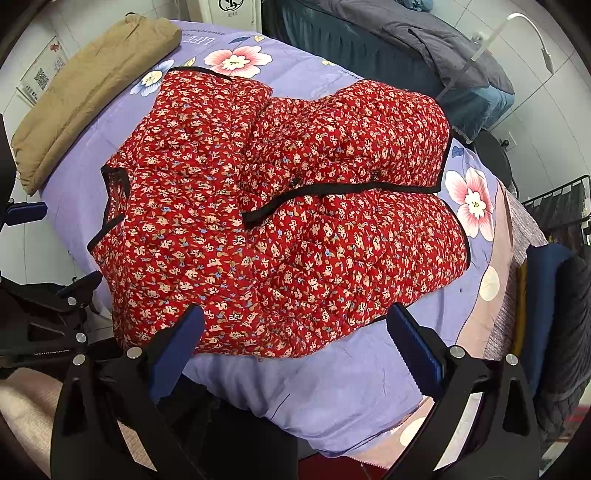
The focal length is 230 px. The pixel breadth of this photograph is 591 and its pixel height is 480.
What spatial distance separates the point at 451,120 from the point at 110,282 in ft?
3.527

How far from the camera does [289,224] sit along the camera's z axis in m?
0.289

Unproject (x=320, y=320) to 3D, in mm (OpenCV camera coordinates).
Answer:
(33, 101, 281)

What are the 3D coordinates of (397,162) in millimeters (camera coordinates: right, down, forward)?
(143, -111, 283)

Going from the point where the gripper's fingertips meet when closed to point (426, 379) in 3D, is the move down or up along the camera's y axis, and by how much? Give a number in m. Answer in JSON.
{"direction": "down", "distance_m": 0.021}

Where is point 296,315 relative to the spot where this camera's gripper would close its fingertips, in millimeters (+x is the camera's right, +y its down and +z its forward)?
(1, 58, 155)

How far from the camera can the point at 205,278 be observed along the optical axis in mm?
243

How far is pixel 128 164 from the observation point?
29.5cm

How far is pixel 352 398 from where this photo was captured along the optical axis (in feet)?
0.983

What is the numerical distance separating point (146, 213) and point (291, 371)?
295mm

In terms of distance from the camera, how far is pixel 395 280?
27.9 cm

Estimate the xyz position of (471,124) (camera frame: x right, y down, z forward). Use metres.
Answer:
(0.650, -0.434, 0.566)

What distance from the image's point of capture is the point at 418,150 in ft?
0.924

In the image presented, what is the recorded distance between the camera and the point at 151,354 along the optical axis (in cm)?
7.0

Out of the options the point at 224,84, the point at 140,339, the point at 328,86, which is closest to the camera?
the point at 140,339

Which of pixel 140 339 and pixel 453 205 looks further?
pixel 453 205

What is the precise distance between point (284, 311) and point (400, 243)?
177 mm

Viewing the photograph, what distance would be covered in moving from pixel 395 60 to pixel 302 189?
752 millimetres

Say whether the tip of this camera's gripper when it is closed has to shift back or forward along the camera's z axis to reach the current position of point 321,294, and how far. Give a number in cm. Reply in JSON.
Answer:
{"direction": "forward", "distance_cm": 14.1}

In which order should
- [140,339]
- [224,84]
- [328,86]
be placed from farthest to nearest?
[328,86] → [224,84] → [140,339]

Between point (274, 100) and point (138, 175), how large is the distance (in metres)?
0.261

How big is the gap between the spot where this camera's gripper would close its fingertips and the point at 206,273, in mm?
151

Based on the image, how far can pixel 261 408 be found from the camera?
0.936 ft

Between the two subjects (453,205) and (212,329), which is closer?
(212,329)

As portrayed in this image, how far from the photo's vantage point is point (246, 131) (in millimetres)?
303

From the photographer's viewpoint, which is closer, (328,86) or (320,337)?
(320,337)

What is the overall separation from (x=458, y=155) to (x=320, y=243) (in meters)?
0.380
